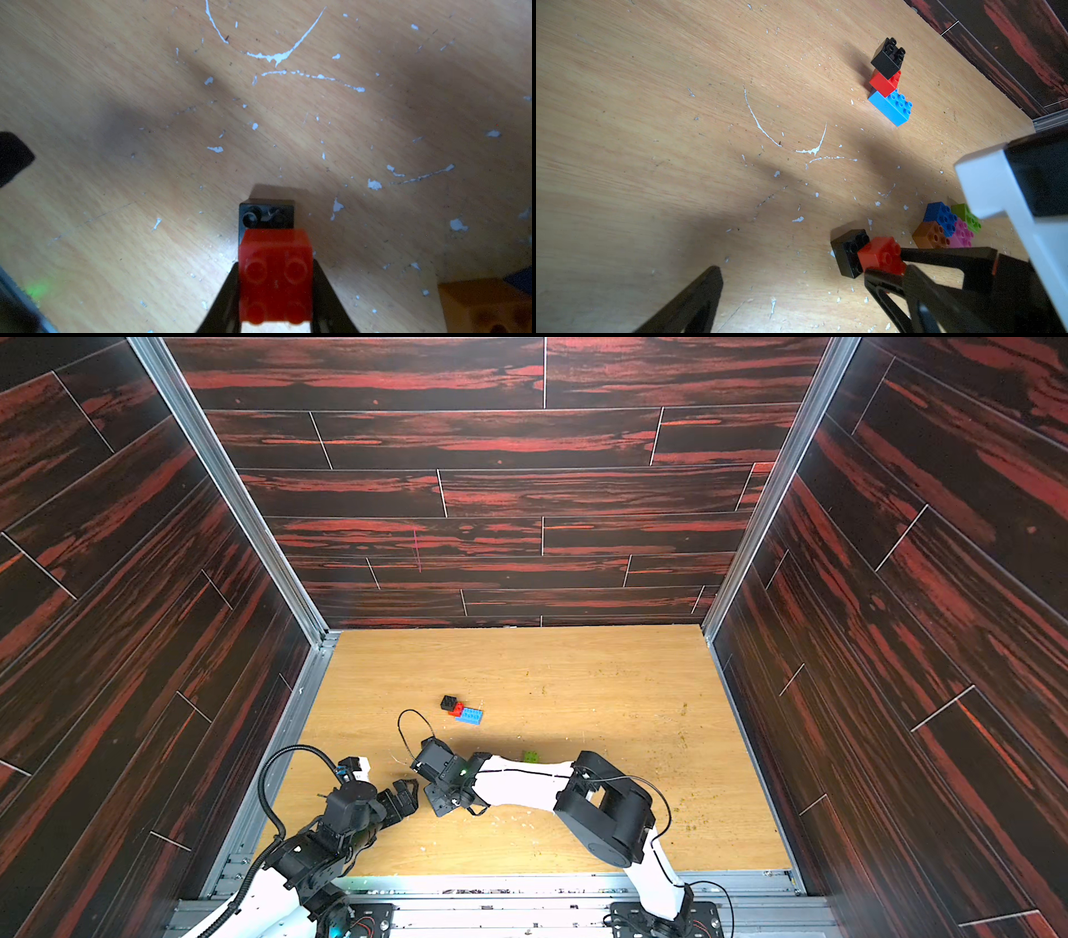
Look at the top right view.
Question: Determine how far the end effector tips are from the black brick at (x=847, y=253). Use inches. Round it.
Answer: 3 inches

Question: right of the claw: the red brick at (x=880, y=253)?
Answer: yep

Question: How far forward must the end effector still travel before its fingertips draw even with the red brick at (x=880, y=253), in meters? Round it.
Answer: 0.04 meters

